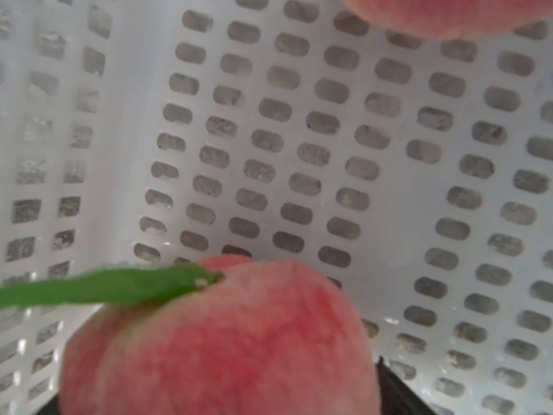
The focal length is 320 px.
Checking alignment with the white basket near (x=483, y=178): does the arm go left or right?
a. right
b. left
Answer: a
What's the distance to the white basket from the camera position?
a. 5.3 cm
b. 10.1 cm
c. 2.8 cm
Answer: b
